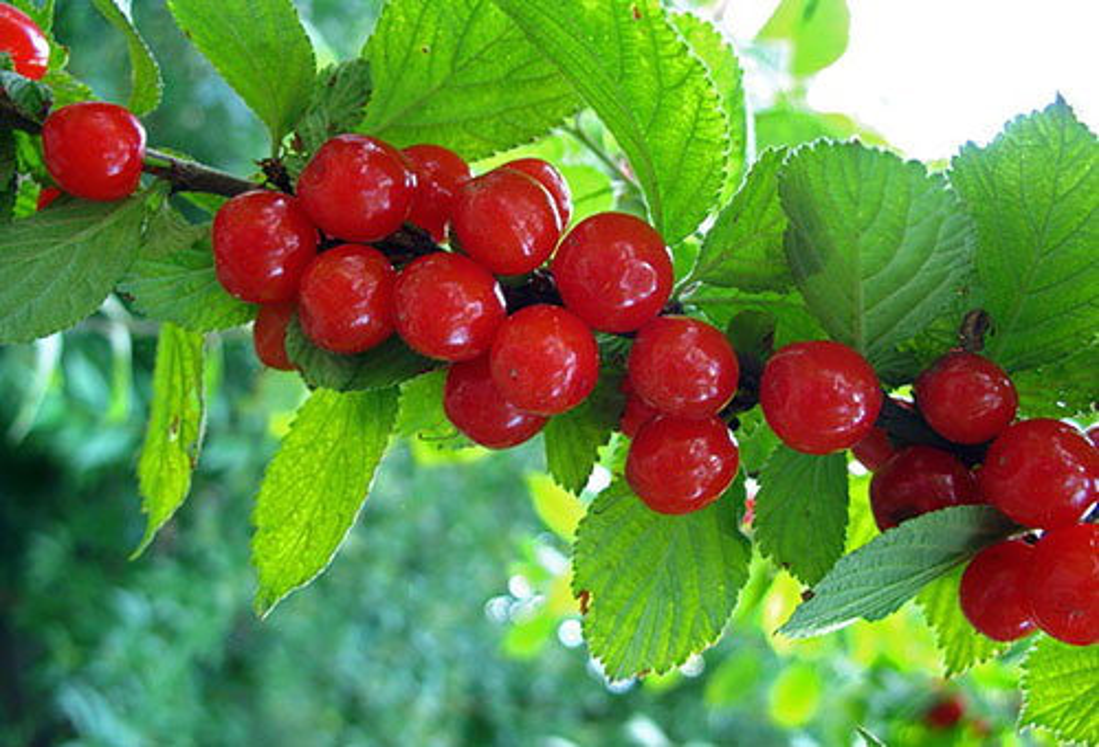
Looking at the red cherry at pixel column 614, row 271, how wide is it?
approximately 0.013 m

